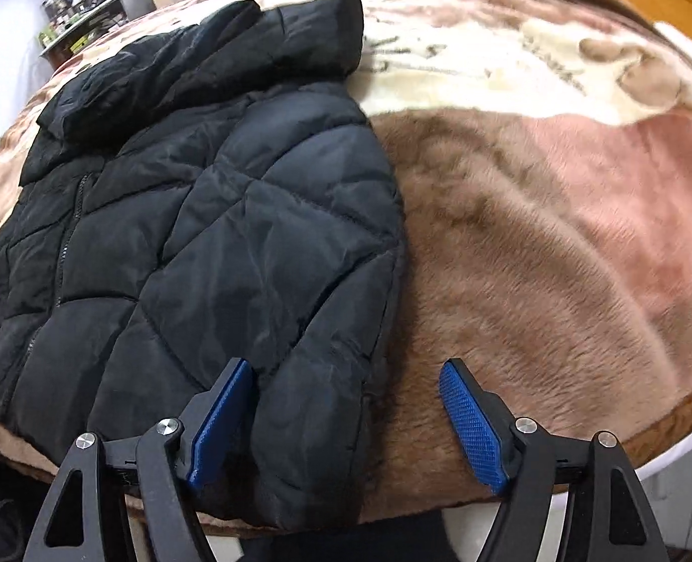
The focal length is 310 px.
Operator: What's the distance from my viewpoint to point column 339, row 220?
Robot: 13.2 cm
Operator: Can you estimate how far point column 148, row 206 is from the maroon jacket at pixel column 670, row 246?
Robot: Not in view
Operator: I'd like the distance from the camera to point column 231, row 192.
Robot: 15.8 cm
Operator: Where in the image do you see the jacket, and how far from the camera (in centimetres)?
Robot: column 195, row 249, 14.4 cm
